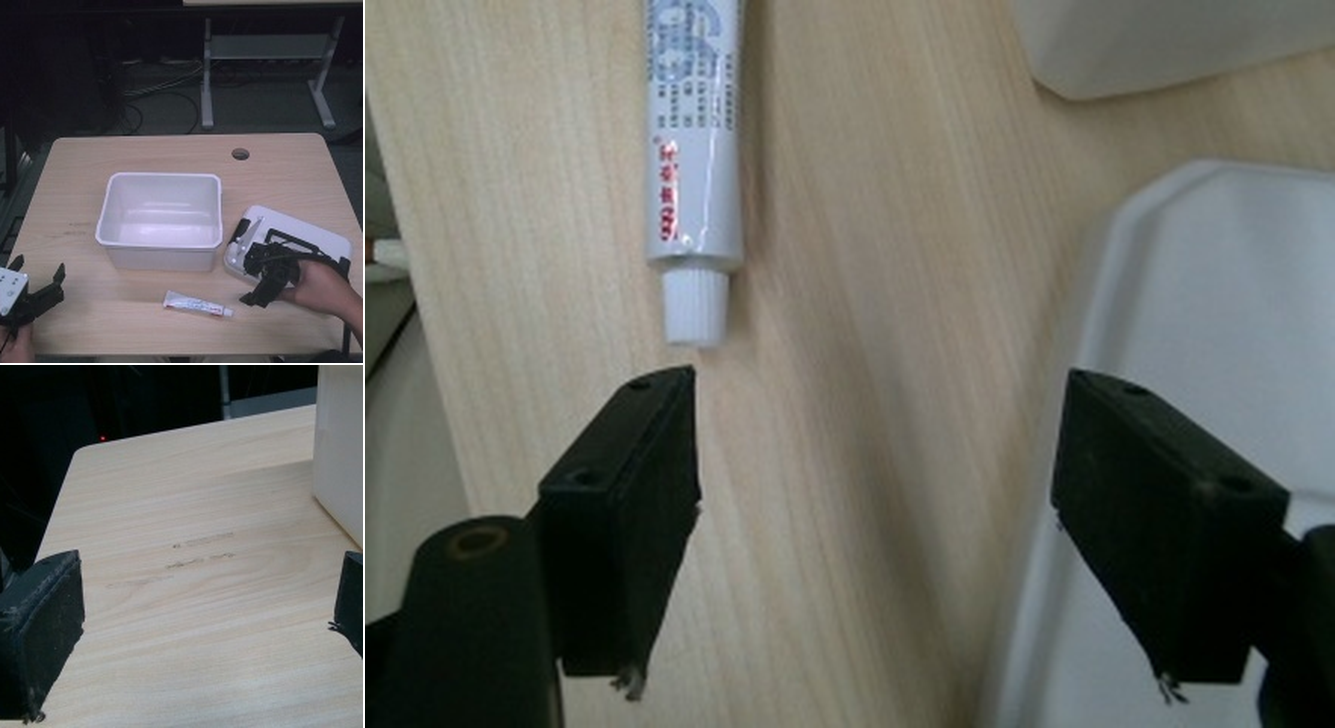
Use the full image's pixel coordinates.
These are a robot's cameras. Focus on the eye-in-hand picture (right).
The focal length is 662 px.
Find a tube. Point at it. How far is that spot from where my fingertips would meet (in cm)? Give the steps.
Where the fingertips would meet: at (864, 401), depth ≈ 11.2 cm
Tube: at (694, 138), depth ≈ 14.4 cm
Forward = object depth - fingertip depth = 14.4 - 11.2 = 3.2 cm
Right of the fingertips ≈ -3.5 cm
Down from the fingertips ≈ -5.6 cm
Total distance = √(forward² + right² + down²) = √(3.2² + (-3.5)² + (-5.6)²) = 7.3 cm
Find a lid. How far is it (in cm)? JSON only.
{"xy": [1291, 332], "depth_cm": 12.8}
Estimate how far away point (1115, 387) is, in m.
0.09
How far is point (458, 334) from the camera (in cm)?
16.4
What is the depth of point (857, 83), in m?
0.16
